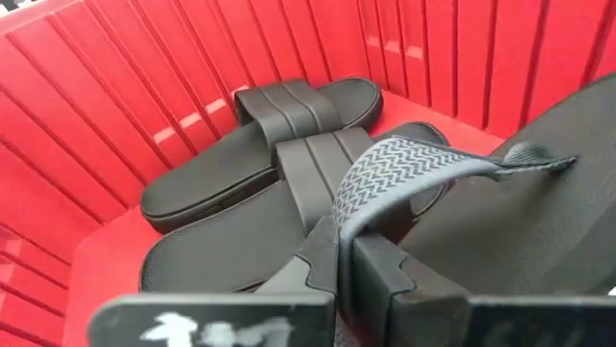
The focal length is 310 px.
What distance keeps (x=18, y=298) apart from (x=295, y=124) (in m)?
0.259

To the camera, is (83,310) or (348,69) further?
(348,69)

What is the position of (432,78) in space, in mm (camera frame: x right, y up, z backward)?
(116, 91, -293)

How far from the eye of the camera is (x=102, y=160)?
31.5 centimetres

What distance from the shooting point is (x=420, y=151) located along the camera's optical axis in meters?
0.100

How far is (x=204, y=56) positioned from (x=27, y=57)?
0.141 meters

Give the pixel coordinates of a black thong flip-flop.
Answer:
(500, 217)

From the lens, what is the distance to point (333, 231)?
9.0cm

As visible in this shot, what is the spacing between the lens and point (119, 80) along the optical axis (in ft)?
0.954

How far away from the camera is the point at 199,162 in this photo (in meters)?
0.328

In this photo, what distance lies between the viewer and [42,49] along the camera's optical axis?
0.254 meters

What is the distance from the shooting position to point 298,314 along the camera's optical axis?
0.113 feet

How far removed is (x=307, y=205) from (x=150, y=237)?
0.200 metres

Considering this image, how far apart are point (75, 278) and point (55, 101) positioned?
0.166 meters

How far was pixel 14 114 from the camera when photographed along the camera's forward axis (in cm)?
26.5

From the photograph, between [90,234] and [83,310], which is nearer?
[83,310]

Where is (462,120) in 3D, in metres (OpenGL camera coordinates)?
(0.142, 0.050, -0.288)
